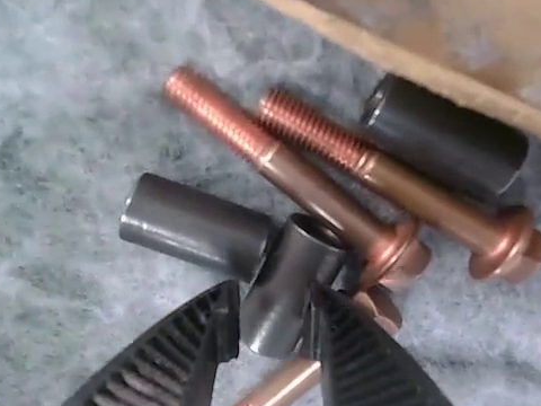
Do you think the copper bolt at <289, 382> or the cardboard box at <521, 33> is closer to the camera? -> Looking at the copper bolt at <289, 382> and the cardboard box at <521, 33>, what sits nearer the lens is the cardboard box.
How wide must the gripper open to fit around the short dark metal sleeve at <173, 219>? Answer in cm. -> The real width of the short dark metal sleeve at <173, 219> is roughly 1.8 cm.
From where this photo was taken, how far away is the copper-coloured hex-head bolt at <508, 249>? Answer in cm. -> The copper-coloured hex-head bolt at <508, 249> sits 12.0 cm from the camera.
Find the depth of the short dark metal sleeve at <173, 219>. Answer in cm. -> From the viewpoint of this photo, the short dark metal sleeve at <173, 219> is 12.7 cm away.
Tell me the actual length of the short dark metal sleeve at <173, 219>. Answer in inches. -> The overall length of the short dark metal sleeve at <173, 219> works out to 1.4 in.
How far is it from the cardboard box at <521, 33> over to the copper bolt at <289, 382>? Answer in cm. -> The distance from the cardboard box at <521, 33> to the copper bolt at <289, 382> is 10.6 cm.
